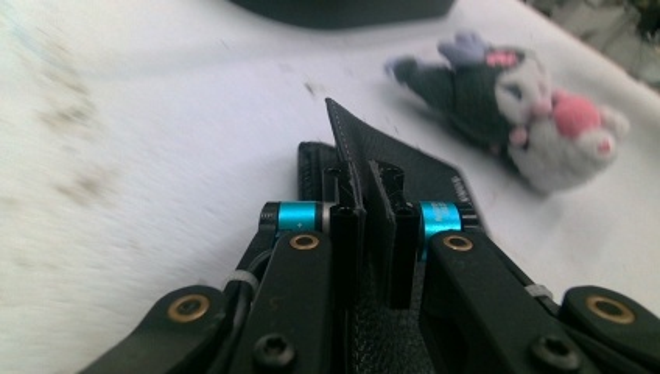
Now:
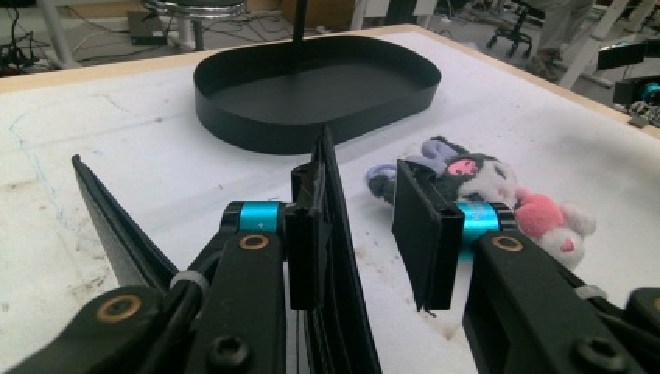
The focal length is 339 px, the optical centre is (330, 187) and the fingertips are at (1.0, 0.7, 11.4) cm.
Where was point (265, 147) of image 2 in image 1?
[276, 12]
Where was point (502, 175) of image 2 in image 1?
[541, 70]
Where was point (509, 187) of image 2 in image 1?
[547, 85]
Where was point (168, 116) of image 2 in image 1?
out of view
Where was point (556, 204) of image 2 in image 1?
[594, 107]
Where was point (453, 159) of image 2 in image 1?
[490, 49]
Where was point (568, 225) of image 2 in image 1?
[605, 127]
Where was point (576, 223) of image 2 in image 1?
[613, 128]
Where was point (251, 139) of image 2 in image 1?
[262, 3]
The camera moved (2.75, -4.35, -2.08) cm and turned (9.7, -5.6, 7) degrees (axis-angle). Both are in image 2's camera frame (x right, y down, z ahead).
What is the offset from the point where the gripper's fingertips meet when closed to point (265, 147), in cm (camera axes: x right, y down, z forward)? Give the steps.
Same point in image 1: (276, 12)
Lens distortion: small
Without the rotation = (276, 12) rotated by (-9.7, 5.6, -7) degrees = (296, 86)
Disparity in y = 86 − 147 = -61 px
Pixels from centre = 86 − 187 = -101 px
Depth = (focal length × move down − pixels from centre × move ahead) ÷ disparity = (339 × (-4.35) − (-101) × (-2.08)) ÷ (-61) = (-1474.65 − 210.08) ÷ (-61) = -1684.73 ÷ (-61) = 27.6 cm
Right of the camera = (x − centre x) × depth ÷ focal length = (265 − 330) × 27.6 ÷ 339 = -5.3 cm
Down from the camera = (y − centre y) × depth ÷ focal length = (147 − 187) × 27.6 ÷ 339 = -3.3 cm
Offset = (right, down, depth) − fingertips = (-5.3, -3.3, 27.6) − (1.0, 0.7, 11.4) = (-6.3, -4.0, 16.2) cm
Would closing now pinch that exact spot? no
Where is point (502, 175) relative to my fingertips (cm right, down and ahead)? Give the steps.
Same point in image 1: (541, 70)
Lens distortion: small
Without the rotation = (541, 70) rotated by (-9.7, 5.6, -7) degrees = (565, 99)
Disparity in y = 99 − 175 = -76 px
Pixels from centre = 99 − 187 = -88 px
Depth = (focal length × move down − pixels from centre × move ahead) ÷ disparity = (339 × (-4.35) − (-88) × (-2.08)) ÷ (-76) = (-1474.65 − 183.04) ÷ (-76) = -1657.69 ÷ (-76) = 21.8 cm
Right of the camera = (x − centre x) × depth ÷ focal length = (502 − 330) × 21.8 ÷ 339 = 11.1 cm
Down from the camera = (y − centre y) × depth ÷ focal length = (175 − 187) × 21.8 ÷ 339 = -0.8 cm
Offset = (right, down, depth) − fingertips = (11.1, -0.8, 21.8) − (1.0, 0.7, 11.4) = (10.1, -1.5, 10.4) cm
Would closing now pinch that exact spot? no
